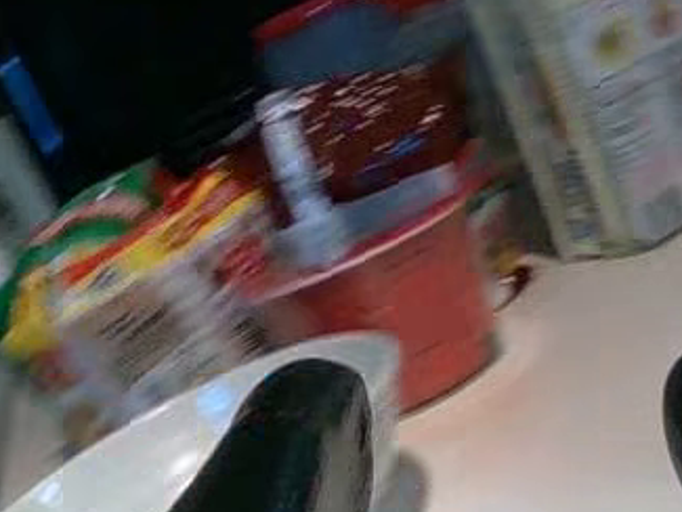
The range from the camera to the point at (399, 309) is 41cm.
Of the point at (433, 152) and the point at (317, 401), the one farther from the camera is the point at (433, 152).
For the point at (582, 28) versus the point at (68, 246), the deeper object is the point at (68, 246).
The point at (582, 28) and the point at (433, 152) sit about 11cm from each other.
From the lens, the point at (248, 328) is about 49cm away.
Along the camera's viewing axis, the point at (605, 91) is 46cm out.
